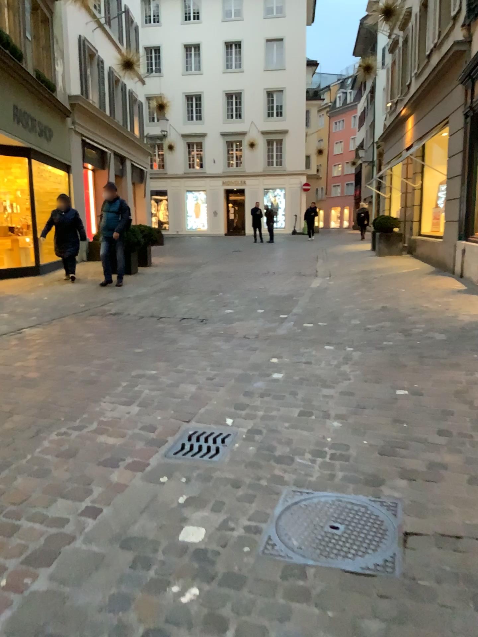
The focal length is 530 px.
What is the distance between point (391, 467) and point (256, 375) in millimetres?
1535

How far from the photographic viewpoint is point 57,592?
5.74 feet

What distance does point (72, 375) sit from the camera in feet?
12.9

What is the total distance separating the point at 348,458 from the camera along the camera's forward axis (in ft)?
8.60

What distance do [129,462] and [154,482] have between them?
24 cm

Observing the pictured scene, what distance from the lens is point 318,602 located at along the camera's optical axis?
1661mm

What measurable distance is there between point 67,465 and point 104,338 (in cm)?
246

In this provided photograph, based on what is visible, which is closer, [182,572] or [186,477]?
[182,572]

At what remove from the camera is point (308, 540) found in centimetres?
198

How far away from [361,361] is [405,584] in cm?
259

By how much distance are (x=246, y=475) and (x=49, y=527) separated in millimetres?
883

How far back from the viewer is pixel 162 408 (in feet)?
10.8

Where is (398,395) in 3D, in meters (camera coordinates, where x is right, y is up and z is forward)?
(1.05, -0.55, 3.45)

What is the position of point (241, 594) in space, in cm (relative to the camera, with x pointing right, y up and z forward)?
(1, -91, 170)

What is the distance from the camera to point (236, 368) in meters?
4.06

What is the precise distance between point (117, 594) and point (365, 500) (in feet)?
3.52

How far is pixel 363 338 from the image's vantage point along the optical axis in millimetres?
4879

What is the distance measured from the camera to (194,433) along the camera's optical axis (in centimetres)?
296

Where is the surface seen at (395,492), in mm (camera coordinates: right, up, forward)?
(680, -781, 2281)
